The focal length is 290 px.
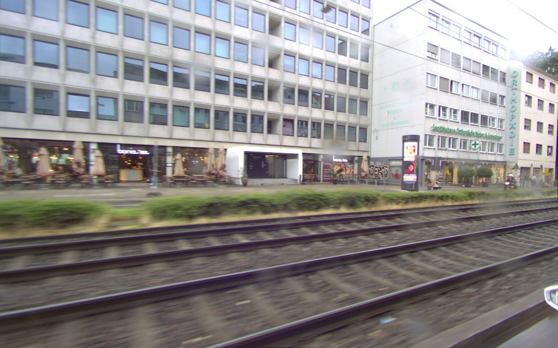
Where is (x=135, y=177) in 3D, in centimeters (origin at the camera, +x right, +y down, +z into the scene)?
(-1314, 10, 2583)

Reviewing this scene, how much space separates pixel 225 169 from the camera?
22.8 meters

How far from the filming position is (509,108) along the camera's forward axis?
40585mm

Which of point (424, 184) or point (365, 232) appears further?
point (424, 184)

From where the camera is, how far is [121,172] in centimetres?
2558

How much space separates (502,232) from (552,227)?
8.21ft

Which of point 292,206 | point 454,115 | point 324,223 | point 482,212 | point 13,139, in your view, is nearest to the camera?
point 324,223

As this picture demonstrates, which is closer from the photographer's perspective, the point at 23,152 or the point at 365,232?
the point at 365,232

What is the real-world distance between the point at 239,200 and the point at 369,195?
17.9 ft

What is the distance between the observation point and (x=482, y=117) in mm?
38431

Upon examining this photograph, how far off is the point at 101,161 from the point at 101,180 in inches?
103

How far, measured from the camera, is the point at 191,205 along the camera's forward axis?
7.99m

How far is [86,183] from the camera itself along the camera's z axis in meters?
21.1

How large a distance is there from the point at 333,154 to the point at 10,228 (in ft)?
104

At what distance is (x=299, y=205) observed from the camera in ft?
32.4

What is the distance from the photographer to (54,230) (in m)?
6.44

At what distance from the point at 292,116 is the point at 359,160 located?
40.6 feet

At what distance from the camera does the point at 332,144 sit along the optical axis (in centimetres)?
3429

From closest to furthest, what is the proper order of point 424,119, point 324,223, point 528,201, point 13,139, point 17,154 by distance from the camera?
point 324,223 → point 528,201 → point 13,139 → point 17,154 → point 424,119

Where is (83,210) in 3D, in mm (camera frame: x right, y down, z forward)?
(-4735, 802, 6857)

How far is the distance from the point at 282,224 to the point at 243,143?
21.3 metres

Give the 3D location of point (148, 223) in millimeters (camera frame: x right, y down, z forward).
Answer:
(-3429, 1186, 7421)

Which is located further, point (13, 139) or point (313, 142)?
point (313, 142)
